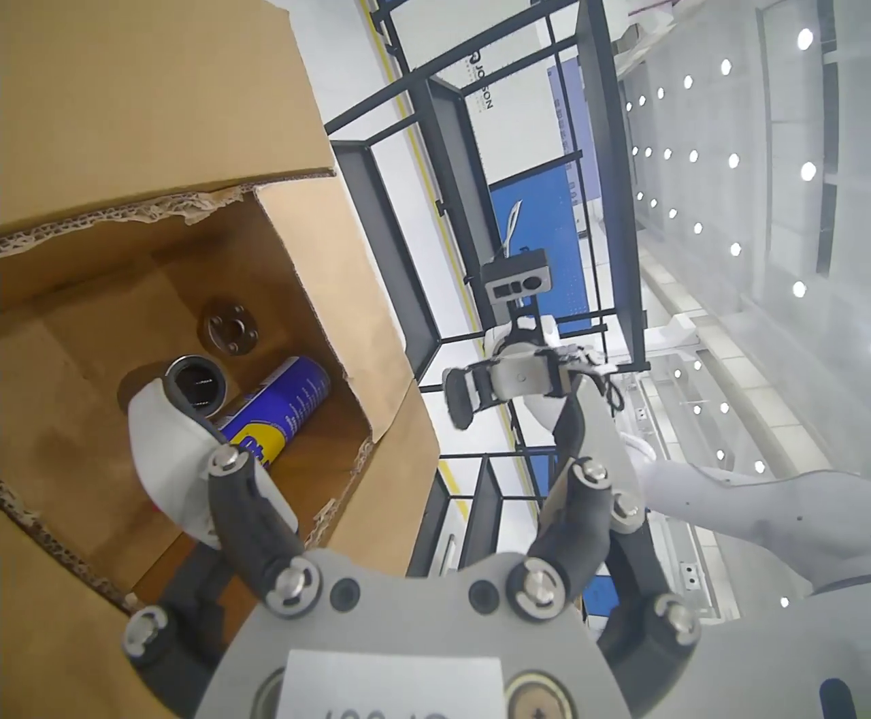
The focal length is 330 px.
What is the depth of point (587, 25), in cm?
54.1
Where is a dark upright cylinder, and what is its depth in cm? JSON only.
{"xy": [196, 386], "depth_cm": 26.6}
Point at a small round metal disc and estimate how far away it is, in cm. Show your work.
Position in the image: (230, 331)
Endpoints: (200, 317), (258, 339)
Apparent size = sqrt((258 - 200)**2 + (339 - 317)**2) = 62 px
True size ~ 6.2 cm
Depth = focal length * true size / apparent size = 330 * 6.2 / 62 = 33.0 cm
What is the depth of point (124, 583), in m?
0.233
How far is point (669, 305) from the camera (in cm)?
500.0
